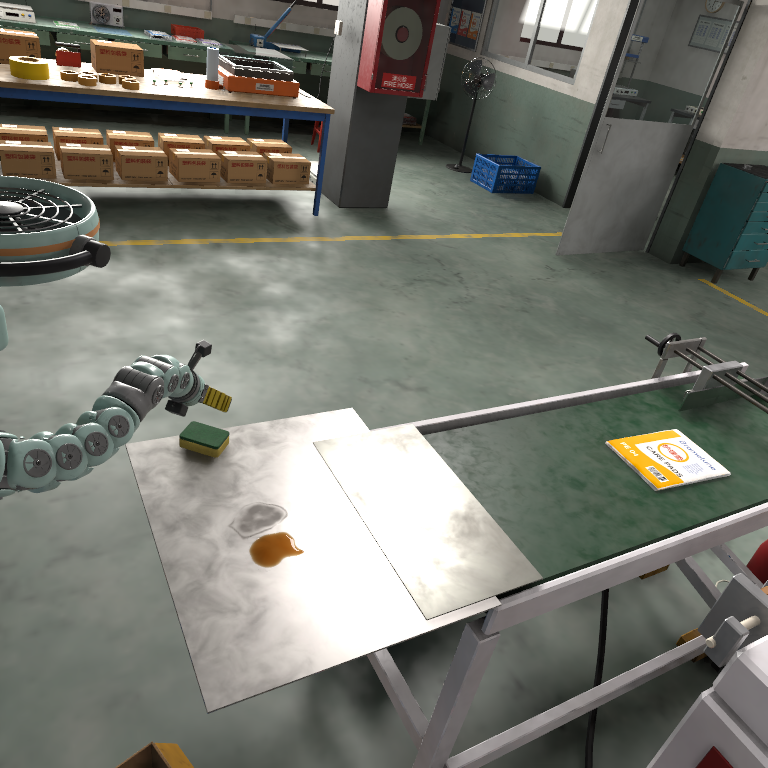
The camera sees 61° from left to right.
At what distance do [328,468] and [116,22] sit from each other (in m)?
6.878

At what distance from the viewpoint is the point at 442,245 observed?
17.564 feet

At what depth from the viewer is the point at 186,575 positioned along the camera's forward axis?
116.4 cm

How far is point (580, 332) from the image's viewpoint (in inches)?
172.33

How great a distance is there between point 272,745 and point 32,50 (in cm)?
461.5

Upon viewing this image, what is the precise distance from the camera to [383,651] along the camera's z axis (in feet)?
5.684

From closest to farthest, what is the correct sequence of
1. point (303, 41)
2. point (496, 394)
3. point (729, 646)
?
point (729, 646) < point (496, 394) < point (303, 41)

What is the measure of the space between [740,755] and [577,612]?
1153 mm

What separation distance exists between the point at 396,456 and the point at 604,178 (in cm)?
462.2

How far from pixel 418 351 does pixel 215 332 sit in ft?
3.750

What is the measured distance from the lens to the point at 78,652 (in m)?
1.889

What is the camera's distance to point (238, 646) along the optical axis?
106.5 centimetres

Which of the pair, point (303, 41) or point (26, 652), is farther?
point (303, 41)

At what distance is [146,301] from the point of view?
3.704m

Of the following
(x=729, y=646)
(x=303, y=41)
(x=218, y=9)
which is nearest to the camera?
(x=729, y=646)

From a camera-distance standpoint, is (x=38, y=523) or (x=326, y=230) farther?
(x=326, y=230)

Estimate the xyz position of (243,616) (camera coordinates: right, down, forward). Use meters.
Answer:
(-0.241, 0.398, 1.114)

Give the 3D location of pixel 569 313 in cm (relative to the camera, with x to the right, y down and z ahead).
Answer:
(131.7, -50.0, 461.8)

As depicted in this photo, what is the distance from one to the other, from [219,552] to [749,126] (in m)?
5.962

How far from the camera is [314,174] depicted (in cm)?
611.6

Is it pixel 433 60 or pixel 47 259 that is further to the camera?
pixel 433 60

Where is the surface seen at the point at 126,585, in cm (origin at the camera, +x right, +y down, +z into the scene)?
(-83.4, 65.2, 210.6)

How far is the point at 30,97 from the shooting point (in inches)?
159.70
